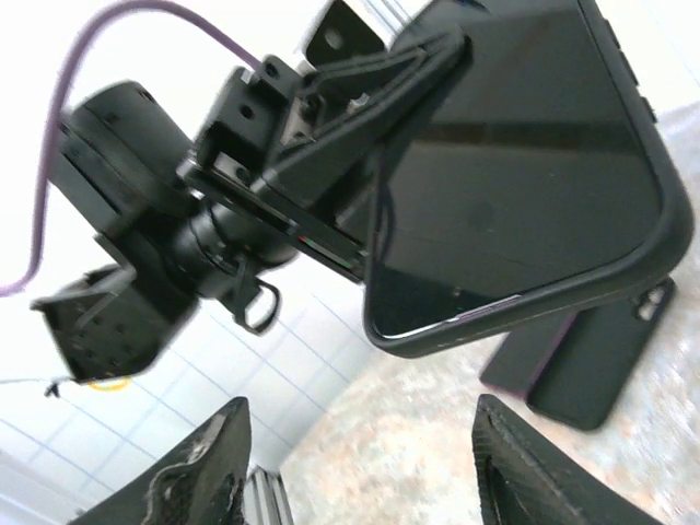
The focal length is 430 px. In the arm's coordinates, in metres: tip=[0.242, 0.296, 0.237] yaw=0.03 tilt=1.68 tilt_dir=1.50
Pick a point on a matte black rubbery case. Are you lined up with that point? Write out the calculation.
Matte black rubbery case: pixel (636, 272)
Where the gripper would land if lowered vertically: below the image
Gap right in the image ≈ 0.060 m
Gap up in the image ≈ -0.016 m (measured parallel to the ground, though from here the point appears above the landing spot)
Image right, in the arm's axes = (cos(yaw), sin(yaw)) = (cos(0.03), sin(0.03)) = (1.000, 0.030)
Image up, in the arm's axes = (-sin(yaw), cos(yaw)) = (-0.030, 1.000)
Move = gap right · image right + gap up · image up = 0.060 · (1.000, 0.030) + (-0.016) · (-0.030, 1.000) = (0.060, -0.014) m
New position = tip + move = (0.242, 0.296) + (0.060, -0.014) = (0.302, 0.282) m
Distance to move = √(0.060² + (-0.014)²) = 0.062 m
Lined up (within 0.02 m)? 0.062 ≥ 0.02, so no
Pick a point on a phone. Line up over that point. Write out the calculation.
Phone: pixel (536, 202)
Where the gripper would land if lowered vertically: below the image
Gap right in the image ≈ 0.059 m
Gap up in the image ≈ 0.007 m
Image right, in the arm's axes = (cos(yaw), sin(yaw)) = (cos(0.03), sin(0.03)) = (1.000, 0.030)
Image up, in the arm's axes = (-sin(yaw), cos(yaw)) = (-0.030, 1.000)
Move = gap right · image right + gap up · image up = 0.059 · (1.000, 0.030) + 0.007 · (-0.030, 1.000) = (0.059, 0.009) m
New position = tip + move = (0.242, 0.296) + (0.059, 0.009) = (0.301, 0.305) m
Distance to move = √(0.059² + 0.009²) = 0.060 m
Lined up already (within 0.02 m)? 0.060 ≥ 0.02, so no
